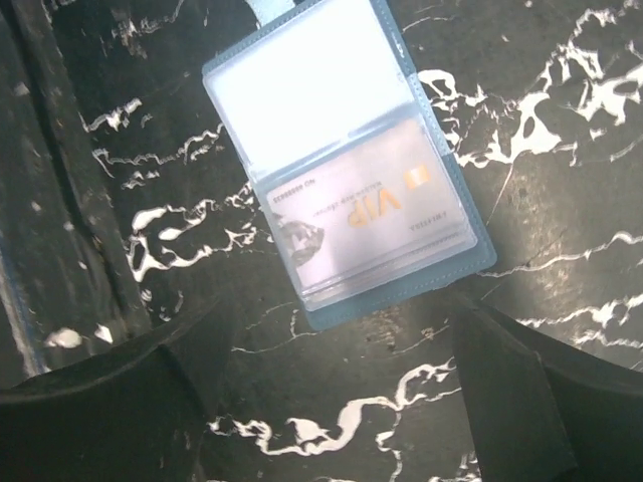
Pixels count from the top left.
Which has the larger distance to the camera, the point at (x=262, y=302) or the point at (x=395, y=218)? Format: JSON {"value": "point at (x=262, y=302)"}
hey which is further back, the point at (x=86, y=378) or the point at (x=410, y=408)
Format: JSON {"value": "point at (x=410, y=408)"}
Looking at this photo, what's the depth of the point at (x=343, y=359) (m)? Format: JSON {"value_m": 0.236}
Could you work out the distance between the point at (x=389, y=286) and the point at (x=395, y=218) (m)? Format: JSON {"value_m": 0.035}
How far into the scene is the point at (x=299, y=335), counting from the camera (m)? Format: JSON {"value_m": 0.244}
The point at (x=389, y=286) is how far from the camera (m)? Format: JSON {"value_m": 0.217}
